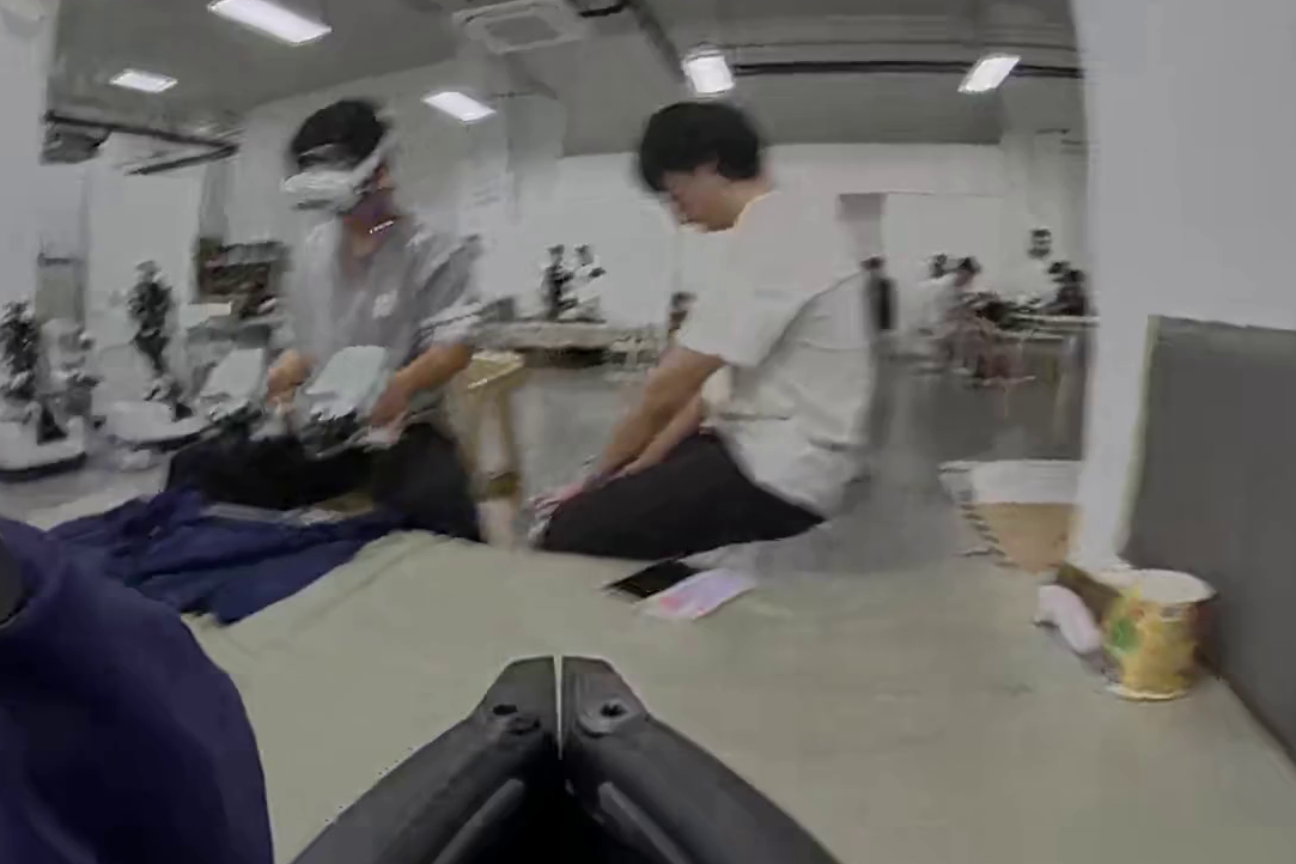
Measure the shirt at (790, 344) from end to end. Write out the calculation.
Physical size ≈ 44.9 cm
Opposite edges: (743, 470), (838, 221)
Apparent size = √((838 − 743)² + (470 − 221)²) = 267 px
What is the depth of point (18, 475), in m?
2.993
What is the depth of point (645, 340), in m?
8.454
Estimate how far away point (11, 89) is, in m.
3.257
